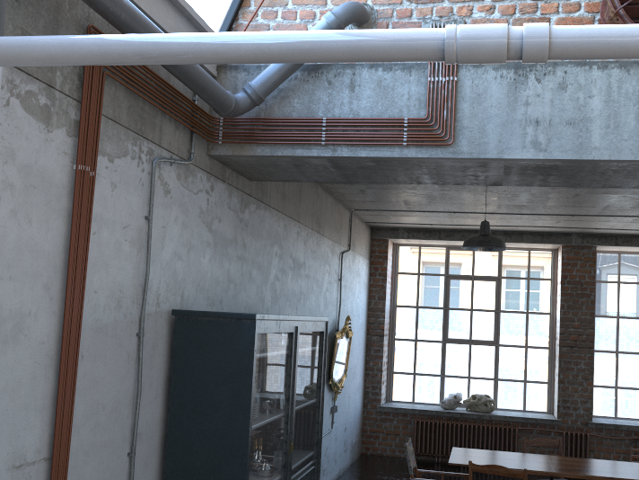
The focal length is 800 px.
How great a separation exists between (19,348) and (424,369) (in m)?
11.4

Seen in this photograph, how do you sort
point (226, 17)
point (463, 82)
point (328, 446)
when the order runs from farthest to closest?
point (328, 446)
point (226, 17)
point (463, 82)

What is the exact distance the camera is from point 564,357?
13076 millimetres

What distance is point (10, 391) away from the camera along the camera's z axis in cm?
349

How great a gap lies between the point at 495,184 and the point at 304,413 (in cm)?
245

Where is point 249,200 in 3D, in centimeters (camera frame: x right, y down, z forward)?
(-60, -34, 686)

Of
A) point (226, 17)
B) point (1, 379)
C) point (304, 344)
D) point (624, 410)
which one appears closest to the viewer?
point (1, 379)

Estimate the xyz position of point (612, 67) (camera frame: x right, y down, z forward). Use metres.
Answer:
(1.94, -1.14, 5.27)

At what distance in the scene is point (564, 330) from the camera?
13.1m

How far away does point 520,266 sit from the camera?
46.4 feet

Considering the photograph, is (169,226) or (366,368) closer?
(169,226)

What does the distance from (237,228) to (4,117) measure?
324cm

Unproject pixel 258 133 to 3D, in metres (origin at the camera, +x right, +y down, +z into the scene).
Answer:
(-0.44, -0.76, 5.70)

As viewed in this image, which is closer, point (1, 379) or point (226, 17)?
point (1, 379)

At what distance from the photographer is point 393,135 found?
550cm

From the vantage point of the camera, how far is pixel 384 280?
13819 mm

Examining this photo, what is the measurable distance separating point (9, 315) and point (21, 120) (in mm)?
857

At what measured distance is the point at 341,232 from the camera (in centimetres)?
1111

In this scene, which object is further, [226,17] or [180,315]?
[226,17]

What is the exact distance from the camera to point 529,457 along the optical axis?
860cm

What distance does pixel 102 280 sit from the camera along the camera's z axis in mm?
4296

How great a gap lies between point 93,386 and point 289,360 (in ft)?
6.83

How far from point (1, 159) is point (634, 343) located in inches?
490
